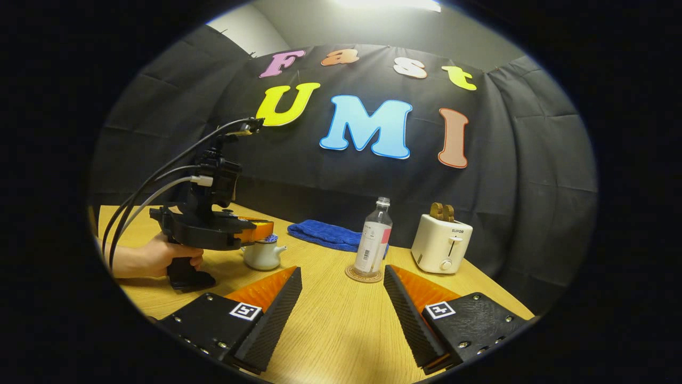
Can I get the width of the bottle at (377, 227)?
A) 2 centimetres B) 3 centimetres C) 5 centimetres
C) 5 centimetres
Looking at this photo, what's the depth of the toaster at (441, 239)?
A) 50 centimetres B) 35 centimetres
B) 35 centimetres
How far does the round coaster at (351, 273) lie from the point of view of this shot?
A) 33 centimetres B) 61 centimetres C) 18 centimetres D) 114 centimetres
A) 33 centimetres
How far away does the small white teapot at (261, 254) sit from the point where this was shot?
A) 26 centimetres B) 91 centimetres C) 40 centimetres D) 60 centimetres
A) 26 centimetres
